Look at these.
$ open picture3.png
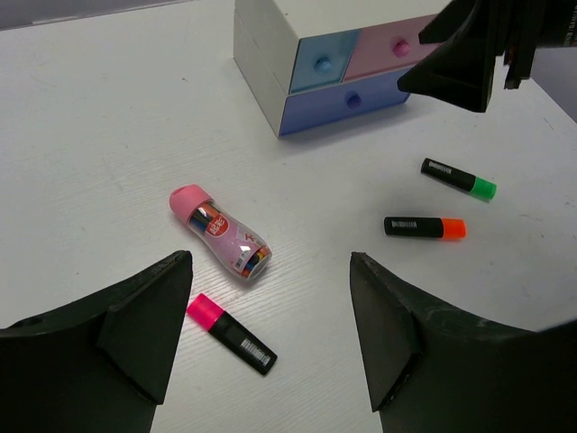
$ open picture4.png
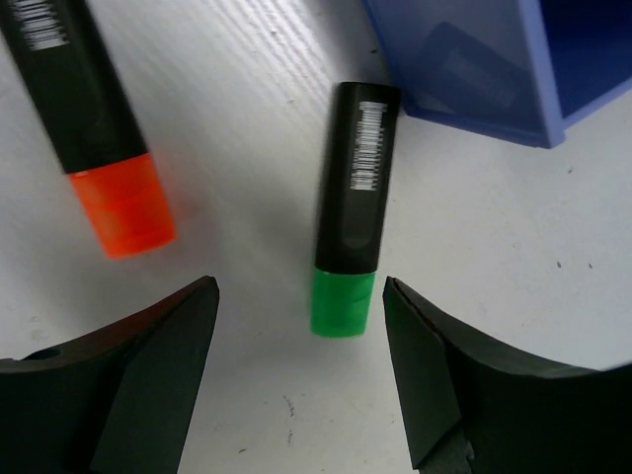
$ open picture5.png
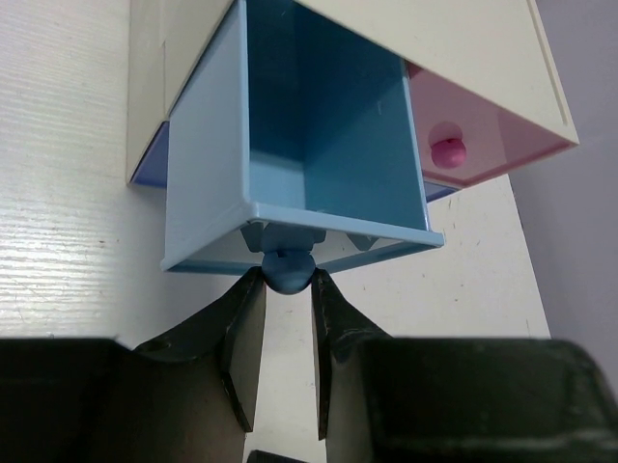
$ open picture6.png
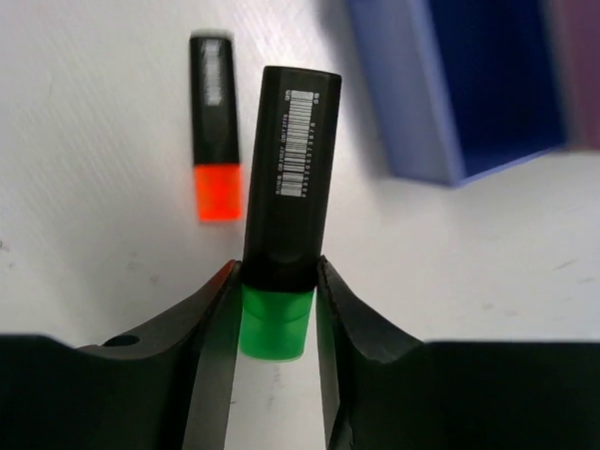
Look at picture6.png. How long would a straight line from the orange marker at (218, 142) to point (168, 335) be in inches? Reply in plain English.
Straight-line distance, the orange marker at (218, 142) to point (168, 335): 6.2 in.

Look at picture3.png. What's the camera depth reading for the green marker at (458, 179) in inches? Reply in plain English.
The z-distance from the camera to the green marker at (458, 179) is 19.3 in.

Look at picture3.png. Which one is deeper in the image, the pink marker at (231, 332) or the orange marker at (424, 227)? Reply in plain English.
Comparing the orange marker at (424, 227) with the pink marker at (231, 332), the object at greater depth is the orange marker.

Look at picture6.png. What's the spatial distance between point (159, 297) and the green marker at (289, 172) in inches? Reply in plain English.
The estimated distance from the green marker at (289, 172) to point (159, 297) is 6.2 in.

